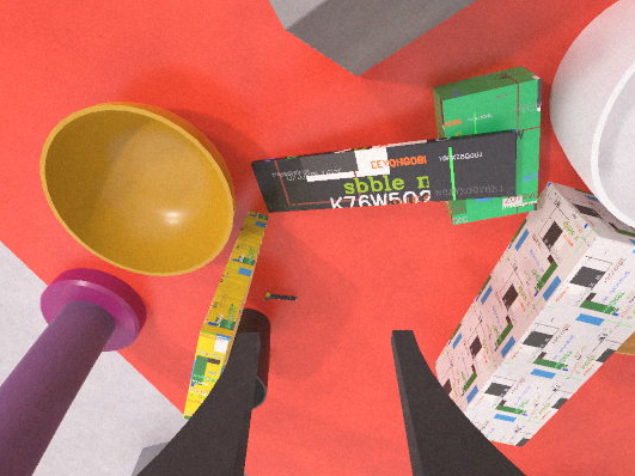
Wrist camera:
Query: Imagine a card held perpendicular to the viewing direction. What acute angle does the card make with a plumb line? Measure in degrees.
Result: 57 degrees
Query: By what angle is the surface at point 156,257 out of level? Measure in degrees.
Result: 74 degrees
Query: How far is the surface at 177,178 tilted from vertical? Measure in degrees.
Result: 90 degrees
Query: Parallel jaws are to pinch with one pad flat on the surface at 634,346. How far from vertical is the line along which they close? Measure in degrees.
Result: 88 degrees
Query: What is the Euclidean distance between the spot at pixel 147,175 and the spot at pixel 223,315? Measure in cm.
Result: 14.4 cm
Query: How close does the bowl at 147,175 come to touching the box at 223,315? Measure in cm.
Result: 0.6 cm
